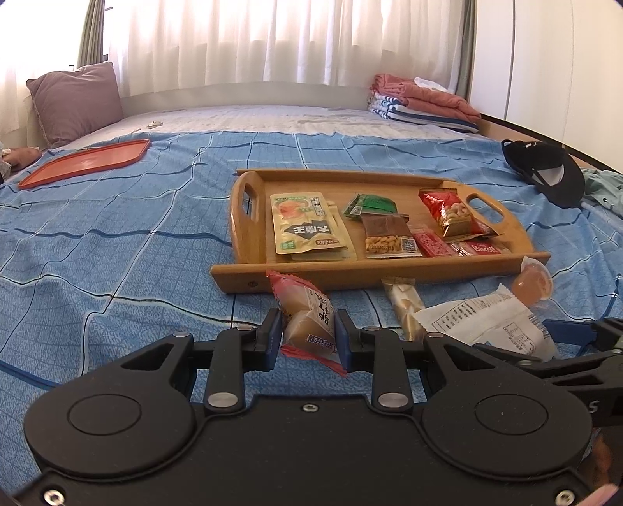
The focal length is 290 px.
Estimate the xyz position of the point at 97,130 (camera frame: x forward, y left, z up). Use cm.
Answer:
(105.2, 103.3, 55.9)

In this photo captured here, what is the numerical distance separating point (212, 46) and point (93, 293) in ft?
5.299

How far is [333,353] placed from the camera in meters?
0.137

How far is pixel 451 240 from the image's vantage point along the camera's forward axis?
11.58 inches

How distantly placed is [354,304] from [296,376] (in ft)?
0.259

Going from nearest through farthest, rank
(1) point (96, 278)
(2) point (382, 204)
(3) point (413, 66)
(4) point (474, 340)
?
(4) point (474, 340)
(1) point (96, 278)
(2) point (382, 204)
(3) point (413, 66)

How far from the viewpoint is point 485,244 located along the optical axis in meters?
0.293

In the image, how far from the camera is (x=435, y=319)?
0.617 feet

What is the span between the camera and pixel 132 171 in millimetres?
472

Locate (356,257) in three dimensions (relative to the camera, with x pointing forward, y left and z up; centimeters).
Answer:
(26.4, -4.2, -1.1)

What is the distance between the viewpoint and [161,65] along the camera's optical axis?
1.266 meters

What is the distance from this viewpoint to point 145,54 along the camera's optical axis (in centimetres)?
120.1

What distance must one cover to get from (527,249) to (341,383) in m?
0.284

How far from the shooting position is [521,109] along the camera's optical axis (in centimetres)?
102.5

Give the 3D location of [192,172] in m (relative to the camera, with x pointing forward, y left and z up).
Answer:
(0.442, 0.195, 0.120)

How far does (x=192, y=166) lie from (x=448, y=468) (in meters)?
0.503

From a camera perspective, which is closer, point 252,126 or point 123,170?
point 123,170

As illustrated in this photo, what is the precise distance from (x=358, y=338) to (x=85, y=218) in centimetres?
38.7

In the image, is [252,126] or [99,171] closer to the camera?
[99,171]

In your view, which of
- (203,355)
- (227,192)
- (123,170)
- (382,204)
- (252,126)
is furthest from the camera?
(252,126)

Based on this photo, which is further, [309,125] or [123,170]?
[309,125]

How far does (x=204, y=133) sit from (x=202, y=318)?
709mm

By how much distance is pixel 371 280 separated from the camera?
23.3cm
